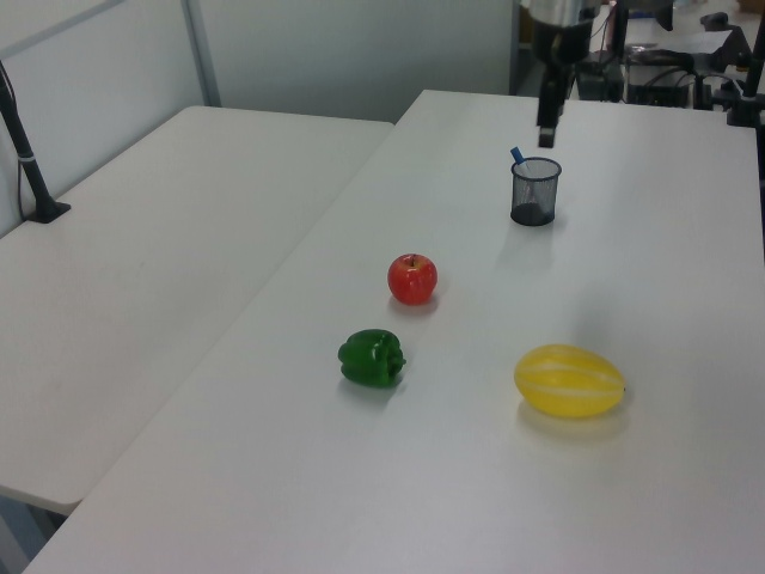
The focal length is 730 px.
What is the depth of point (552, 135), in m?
0.988
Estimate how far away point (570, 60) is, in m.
0.926
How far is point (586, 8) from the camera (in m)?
0.877
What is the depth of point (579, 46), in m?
0.916
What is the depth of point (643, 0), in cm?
76.7
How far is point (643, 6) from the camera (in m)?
0.781
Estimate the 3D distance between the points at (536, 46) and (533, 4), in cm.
5.5
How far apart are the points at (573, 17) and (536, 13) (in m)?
0.047
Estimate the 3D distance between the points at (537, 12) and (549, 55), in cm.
5.6
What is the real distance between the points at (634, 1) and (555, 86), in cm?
16.3
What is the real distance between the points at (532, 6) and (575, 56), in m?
0.084
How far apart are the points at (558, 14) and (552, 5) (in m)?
0.014
